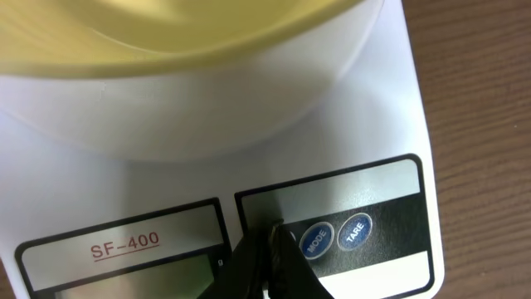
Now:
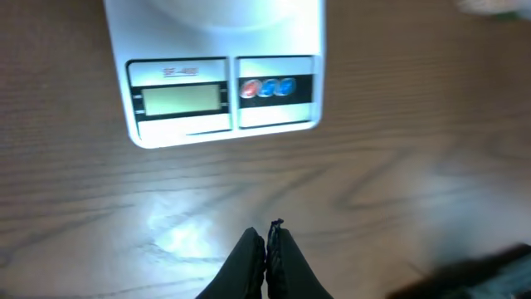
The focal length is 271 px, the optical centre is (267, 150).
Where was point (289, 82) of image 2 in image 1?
[362, 221]
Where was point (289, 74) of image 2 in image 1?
[363, 204]
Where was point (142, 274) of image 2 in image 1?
out of view
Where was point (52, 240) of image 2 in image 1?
out of view
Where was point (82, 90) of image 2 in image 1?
out of view
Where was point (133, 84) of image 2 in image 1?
[34, 286]
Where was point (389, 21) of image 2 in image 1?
out of view
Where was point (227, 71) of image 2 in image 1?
[222, 225]
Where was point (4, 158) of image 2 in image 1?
out of view
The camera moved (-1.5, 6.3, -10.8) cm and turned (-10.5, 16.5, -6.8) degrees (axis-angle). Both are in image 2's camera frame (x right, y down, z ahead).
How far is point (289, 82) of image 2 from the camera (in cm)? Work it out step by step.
In image 1: (362, 221)
Lens distortion: small
With the camera's turn undone = (362, 221) rotated by (10.5, -16.5, 6.8) degrees = (273, 173)
Parallax in y = 173 - 82 = 91 px
Pixels from centre = 173 - 150 = 23 px
Depth = (focal length * move down - pixels from centre * move ahead) / parallax = (271 * 6.3 - 23 * (-10.8)) / 91 = (1707.3 - (-248.4)) / 91 = 1955.7 / 91 = 21.5 cm
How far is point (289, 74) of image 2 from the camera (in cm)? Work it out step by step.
In image 1: (363, 204)
Lens distortion: small
With the camera's turn undone = (363, 204) rotated by (10.5, -16.5, 6.8) degrees = (277, 158)
Parallax in y = 158 - 74 = 84 px
Pixels from centre = 158 - 150 = 8 px
Depth = (focal length * move down - pixels from centre * move ahead) / parallax = (271 * 6.3 - 8 * (-10.8)) / 84 = (1707.3 - (-86.4)) / 84 = 1793.7 / 84 = 21.4 cm
